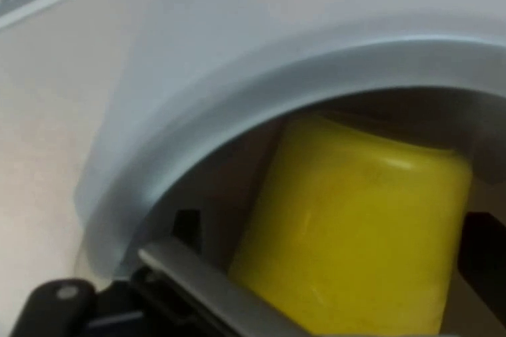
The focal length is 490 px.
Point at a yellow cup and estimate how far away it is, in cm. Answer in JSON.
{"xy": [358, 218], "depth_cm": 12.7}
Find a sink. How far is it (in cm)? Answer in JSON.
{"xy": [411, 60], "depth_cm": 9.9}
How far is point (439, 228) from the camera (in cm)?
13.1
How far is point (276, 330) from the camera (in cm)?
8.6
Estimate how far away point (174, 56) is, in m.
0.097
